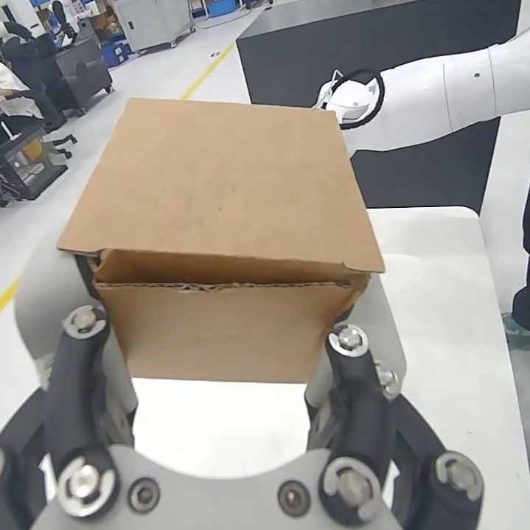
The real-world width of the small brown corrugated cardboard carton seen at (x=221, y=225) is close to 85 mm.
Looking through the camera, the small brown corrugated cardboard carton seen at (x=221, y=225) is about 96 mm away.
